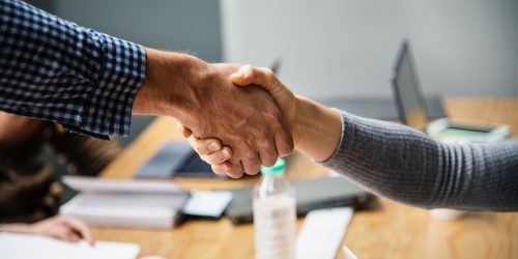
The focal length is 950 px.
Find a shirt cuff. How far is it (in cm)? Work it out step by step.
Pixel: (113, 88)
Edges: (99, 137), (125, 40)
Size in the image = sqrt((125 - 99)^2 + (137 - 40)^2) = 100 px
Physical size: about 12.5 cm
Depth = focal length * physical size / size in the image = 950 * 12.5 / 100 = 118.8 cm
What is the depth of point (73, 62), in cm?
115.0
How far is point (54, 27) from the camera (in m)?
1.14
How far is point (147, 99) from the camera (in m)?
1.22
